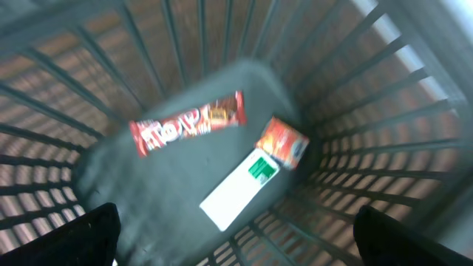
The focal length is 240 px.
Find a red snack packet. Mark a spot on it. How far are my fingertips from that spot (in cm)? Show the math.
Where the fingertips would meet: at (235, 218), depth ~ 9.5 cm
Red snack packet: at (220, 114), depth ~ 38.7 cm
Forward = object depth - fingertip depth = 38.7 - 9.5 = 29.2 cm
Right of the fingertips ~ -2.8 cm
Down from the fingertips ~ -6.3 cm
Distance = sqrt(forward**2 + right**2 + down**2) = sqrt(29.2**2 + (-2.8)**2 + (-6.3)**2) = 30.0 cm
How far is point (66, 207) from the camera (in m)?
0.300
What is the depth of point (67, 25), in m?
0.172
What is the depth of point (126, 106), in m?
0.315
